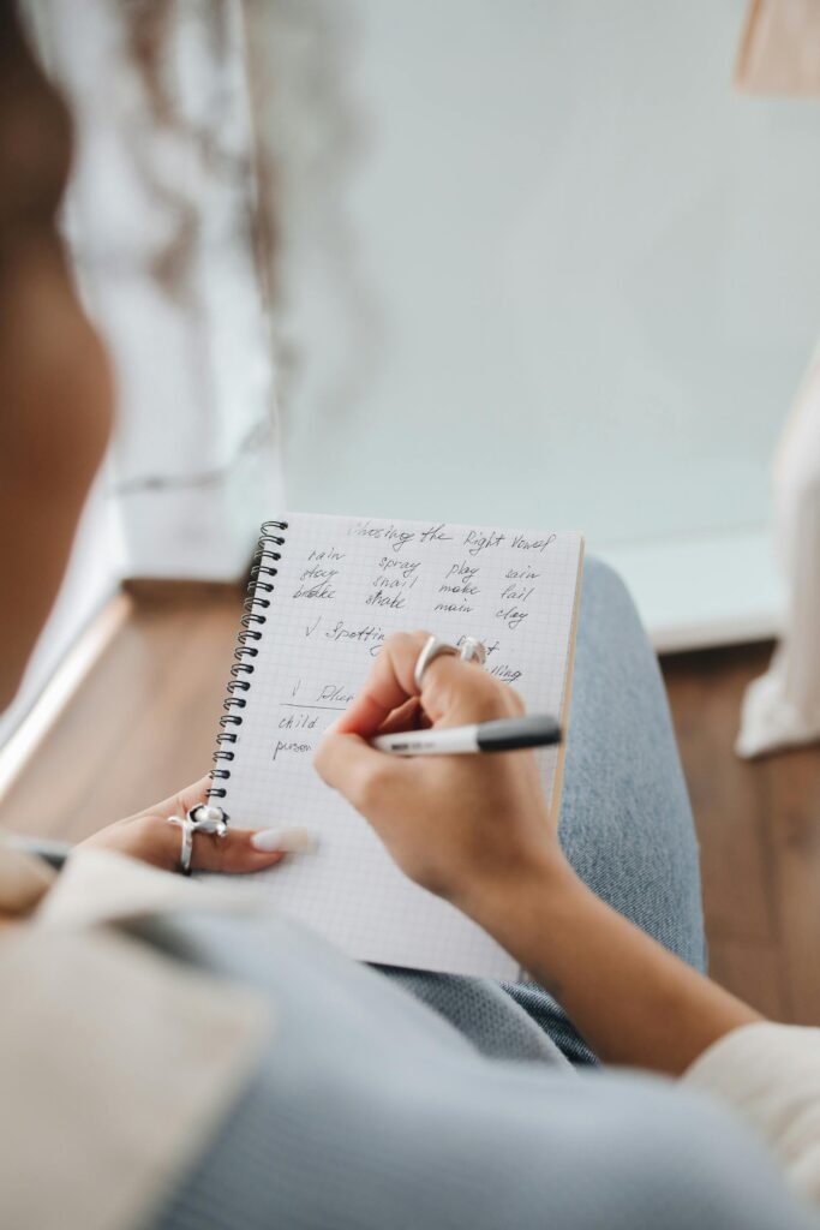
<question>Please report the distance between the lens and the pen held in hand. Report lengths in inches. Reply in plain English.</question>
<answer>The camera is 20.5in from the pen held in hand.</answer>
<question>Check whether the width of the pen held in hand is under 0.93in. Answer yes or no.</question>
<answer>Yes.</answer>
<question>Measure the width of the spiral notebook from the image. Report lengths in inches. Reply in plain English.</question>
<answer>I'd estimate 6.6in.</answer>
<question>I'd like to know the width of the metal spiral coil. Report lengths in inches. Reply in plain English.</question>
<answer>Maybe 0.4in.</answer>
